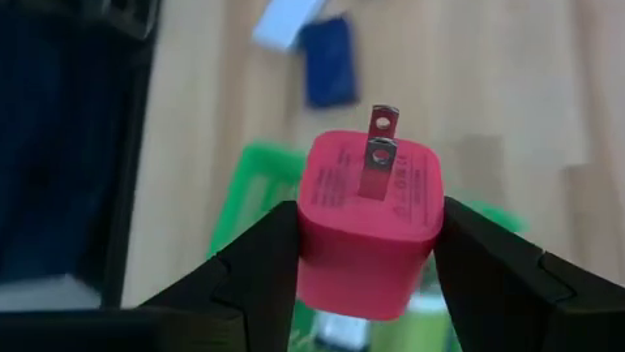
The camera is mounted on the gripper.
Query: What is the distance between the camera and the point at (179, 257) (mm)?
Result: 323mm
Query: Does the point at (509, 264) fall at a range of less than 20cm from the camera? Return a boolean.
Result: true
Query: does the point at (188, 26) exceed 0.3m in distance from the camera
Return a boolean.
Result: true
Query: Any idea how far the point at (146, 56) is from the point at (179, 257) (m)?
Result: 0.175m
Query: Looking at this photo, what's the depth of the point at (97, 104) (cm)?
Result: 38.7cm
